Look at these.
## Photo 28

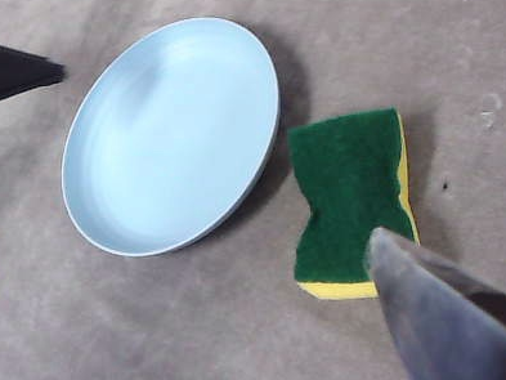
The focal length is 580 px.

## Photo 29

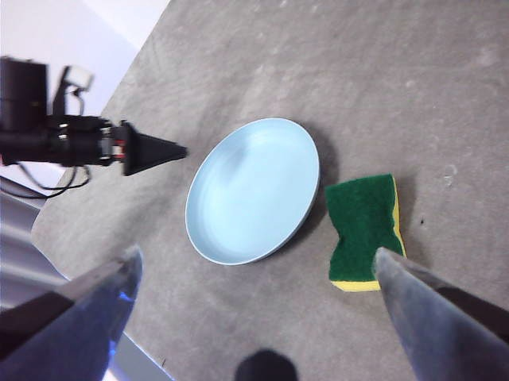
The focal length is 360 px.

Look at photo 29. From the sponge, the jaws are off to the left as seen in the photo.
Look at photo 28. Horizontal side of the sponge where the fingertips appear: left
